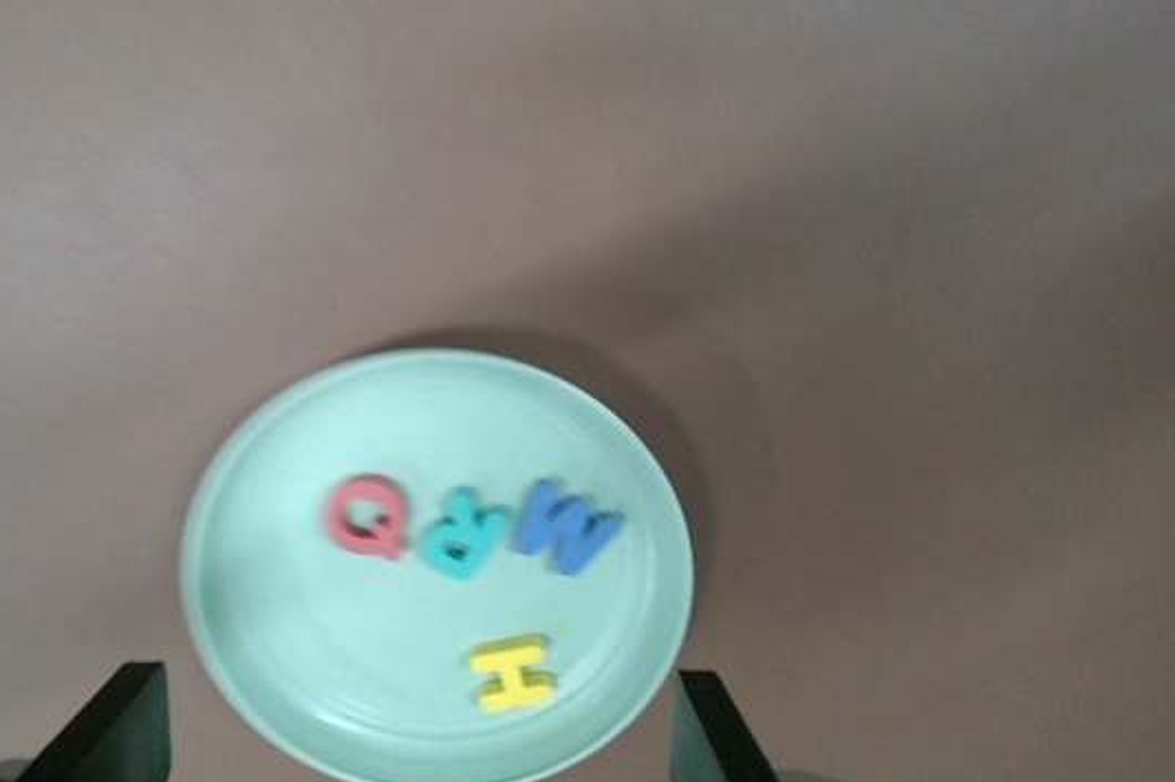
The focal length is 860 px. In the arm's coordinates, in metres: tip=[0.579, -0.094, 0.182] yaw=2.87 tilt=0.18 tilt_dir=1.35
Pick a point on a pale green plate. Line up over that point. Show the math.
Pale green plate: at (333, 646)
Spot straight below the gripper: (445, 423)
Gap right in the image: about -0.053 m
Gap up in the image: about -0.102 m
Image right, in the arm's axes = (cos(yaw), sin(yaw)) = (cos(2.87), sin(2.87)) = (-0.963, 0.268)
Image up, in the arm's axes = (-sin(yaw), cos(yaw)) = (-0.268, -0.963)
Move = gap right * image right + gap up * image up = -0.053 * (-0.963, 0.268) + (-0.102) * (-0.268, -0.963) = (0.078, 0.084) m
Goal = tip + move = (0.579, -0.094) + (0.078, 0.084) = (0.657, -0.010) m
Length of the move = sqrt(0.078^2 + 0.084^2) = 0.115 m
Lined up before moving (within 0.02 m)? 0.115 >= 0.02, so no
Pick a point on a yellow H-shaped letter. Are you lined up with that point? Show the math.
Yellow H-shaped letter: at (501, 657)
Spot straight below the gripper: (445, 423)
Gap right in the image: about 0.020 m
Gap up in the image: about -0.105 m
Image right, in the arm's axes = (cos(yaw), sin(yaw)) = (cos(2.87), sin(2.87)) = (-0.963, 0.268)
Image up, in the arm's axes = (-sin(yaw), cos(yaw)) = (-0.268, -0.963)
Move = gap right * image right + gap up * image up = 0.020 * (-0.963, 0.268) + (-0.105) * (-0.268, -0.963) = (0.009, 0.106) m
Goal = tip + move = (0.579, -0.094) + (0.009, 0.106) = (0.588, 0.012) m
Length of the move = sqrt(0.009^2 + 0.106^2) = 0.106 m
Lined up (within 0.02 m)? 0.106 >= 0.02, so no
